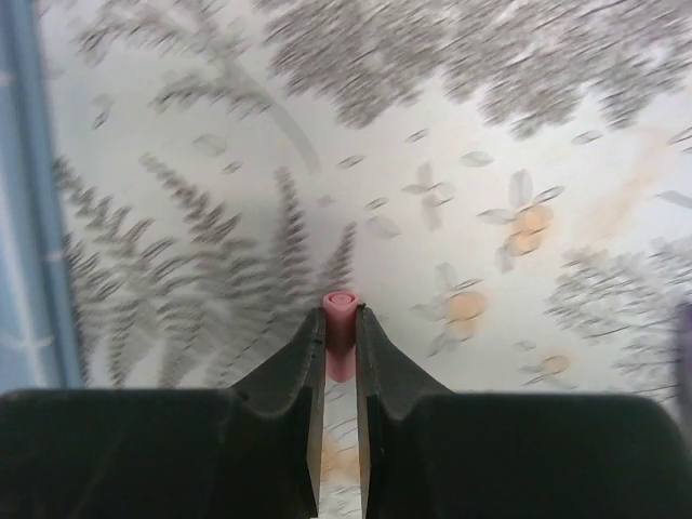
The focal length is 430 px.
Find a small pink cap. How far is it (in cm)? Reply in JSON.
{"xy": [340, 305], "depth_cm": 14.3}
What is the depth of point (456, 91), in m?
0.122
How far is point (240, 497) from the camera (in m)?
0.046
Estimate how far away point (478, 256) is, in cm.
14.2
